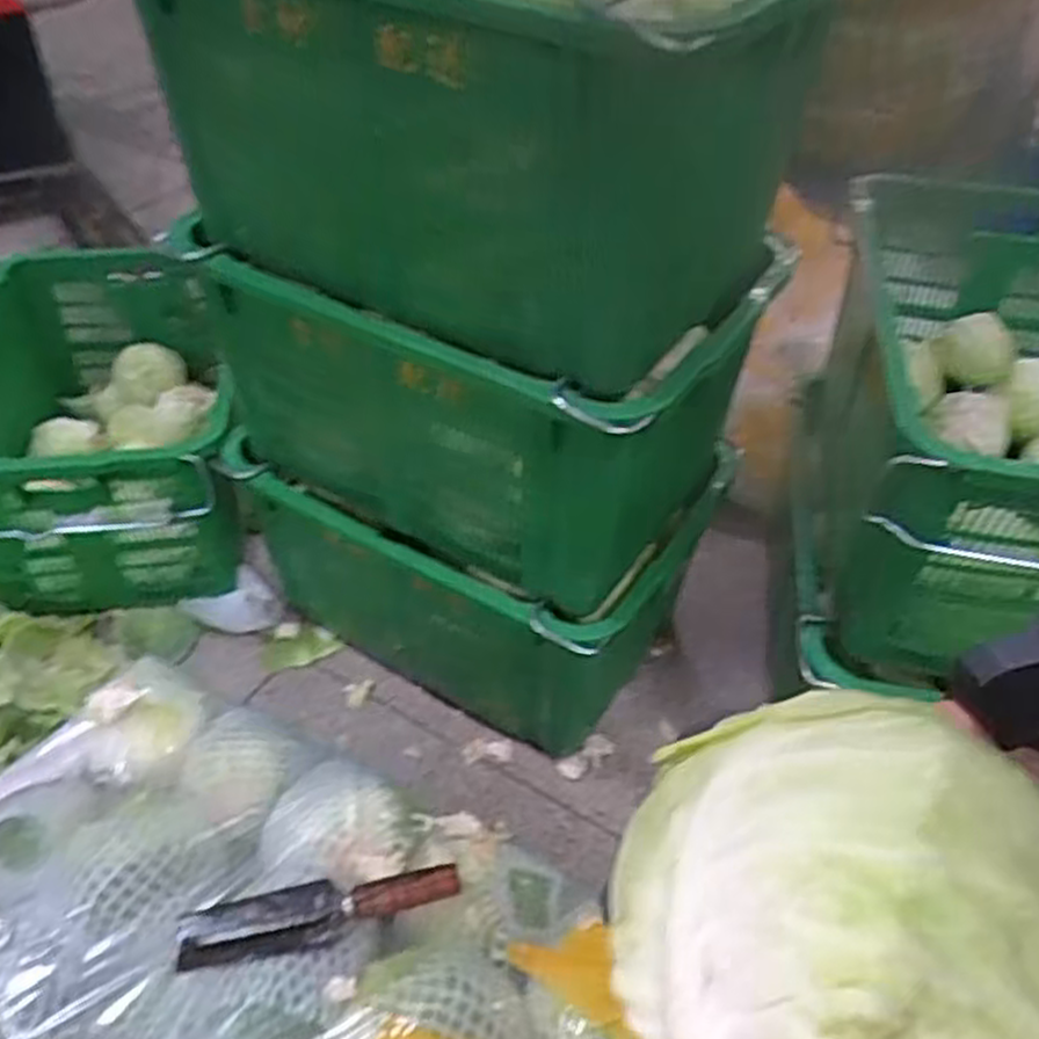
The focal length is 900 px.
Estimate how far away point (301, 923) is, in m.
0.787
